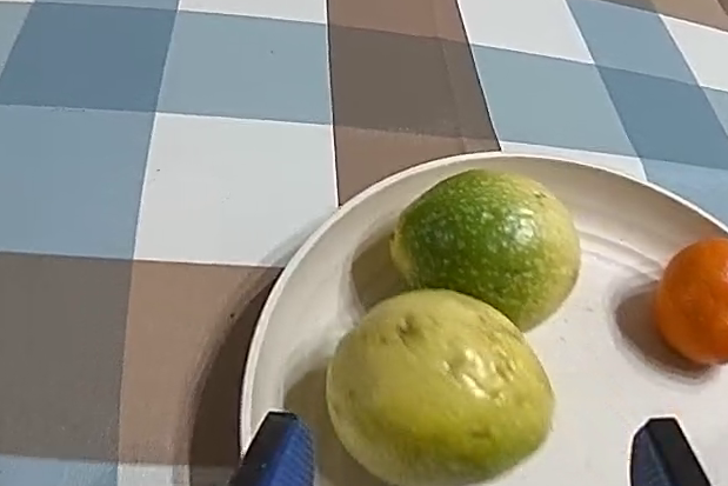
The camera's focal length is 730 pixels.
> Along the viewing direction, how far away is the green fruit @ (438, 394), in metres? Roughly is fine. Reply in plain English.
The camera is separated from the green fruit @ (438, 394) by 0.15 m.
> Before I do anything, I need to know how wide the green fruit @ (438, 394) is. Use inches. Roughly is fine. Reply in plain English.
The real-world width of the green fruit @ (438, 394) is close to 2 in.
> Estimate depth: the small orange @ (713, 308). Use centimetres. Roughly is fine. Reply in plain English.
The range from the camera to the small orange @ (713, 308) is 22 cm.
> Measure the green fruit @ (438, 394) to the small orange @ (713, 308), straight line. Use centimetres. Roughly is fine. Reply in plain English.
The Euclidean distance from the green fruit @ (438, 394) to the small orange @ (713, 308) measures 11 cm.
